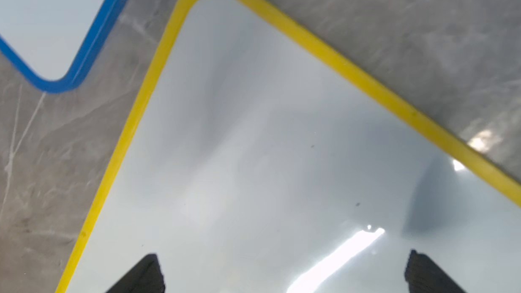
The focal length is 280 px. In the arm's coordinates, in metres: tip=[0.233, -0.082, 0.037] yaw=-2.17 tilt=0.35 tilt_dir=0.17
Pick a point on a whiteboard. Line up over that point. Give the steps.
Whiteboard: pixel (275, 165)
Spot straight below the gripper: (304, 220)
Gap right in the picture ≈ -0.012 m
Gap up in the picture ≈ 0.022 m
Picture right, in the arm's axes = (cos(yaw), sin(yaw)) = (cos(-2.17), sin(-2.17)) = (-0.564, -0.826)
Picture up, in the arm's axes = (-sin(yaw), cos(yaw)) = (0.826, -0.564)
Move = gap right × picture right + gap up × picture up = -0.012 × (-0.564, -0.826) + 0.022 × (0.826, -0.564) = (0.025, -0.002) m
Target = tip + move = (0.233, -0.082) + (0.025, -0.002) = (0.258, -0.084) m
Length of the move = √(0.025² + (-0.002)²) = 0.025 m
Already lined up (within 0.02 m)? 0.025 ≥ 0.02, so no
